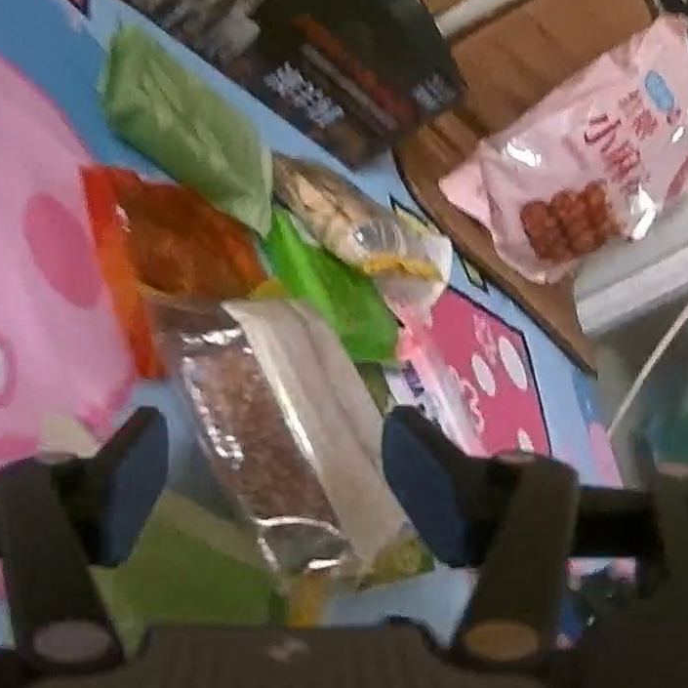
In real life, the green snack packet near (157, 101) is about 0.078 m long.
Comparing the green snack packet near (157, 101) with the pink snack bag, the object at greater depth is the pink snack bag.
